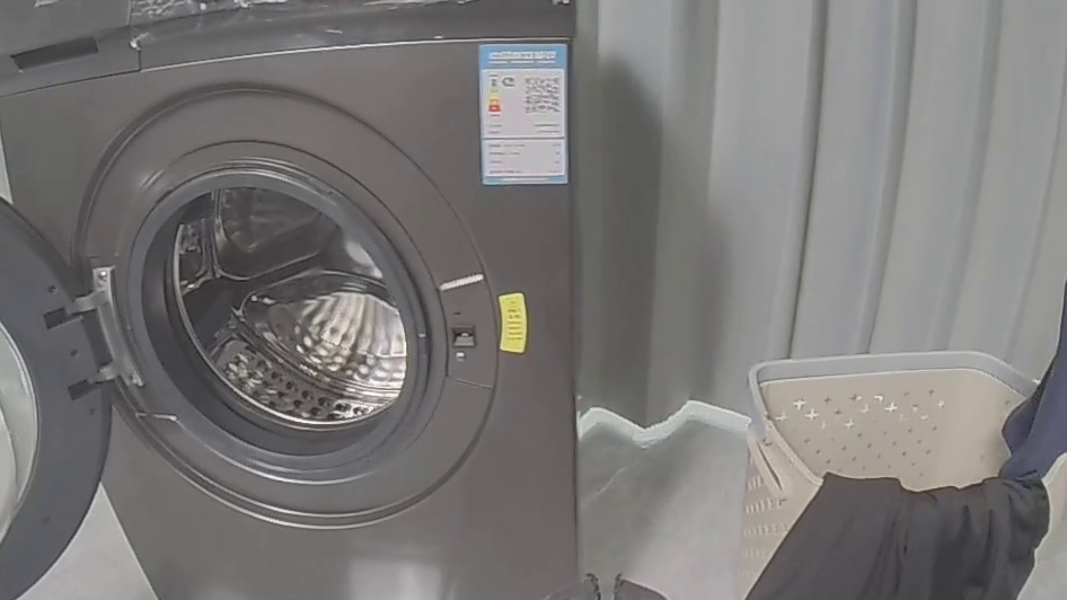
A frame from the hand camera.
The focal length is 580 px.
> If the camera were focused on the washer at x=267, y=293, would switching to the blue-and-white label at x=522, y=77 mean focusing nearer?
yes
> For an arm entering from the left edge of the camera's view, which of the blue-and-white label at x=522, y=77 or the washer at x=267, y=293 is first in line?
the washer
> Photographed from the same distance, which would take up fewer pixels in the image, the cloth at x=883, y=564 or the blue-and-white label at x=522, y=77?
the blue-and-white label
> Reading the objects left to right like words in a sentence, does the washer at x=267, y=293 come before or after the blue-and-white label at x=522, y=77?
before
> Were the two exactly the same model, which would appear tinier in this gripper's view, the washer at x=267, y=293 or the blue-and-white label at x=522, y=77?
the washer
> If this photo were flipped upside down, would the blue-and-white label at x=522, y=77 appear above the washer at x=267, y=293?
no
